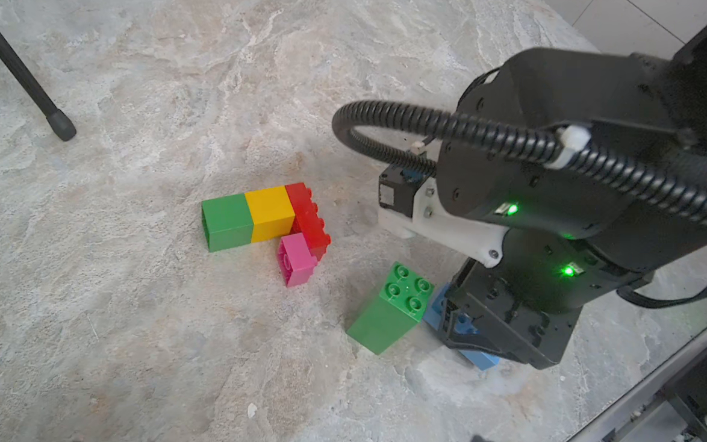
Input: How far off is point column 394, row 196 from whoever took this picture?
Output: about 29.9 cm
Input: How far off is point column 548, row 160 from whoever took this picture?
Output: about 14.6 cm
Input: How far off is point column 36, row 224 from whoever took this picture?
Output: about 29.4 cm
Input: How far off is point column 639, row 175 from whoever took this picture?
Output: about 14.3 cm
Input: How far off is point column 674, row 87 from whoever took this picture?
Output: about 17.0 cm
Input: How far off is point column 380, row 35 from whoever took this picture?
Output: about 55.4 cm
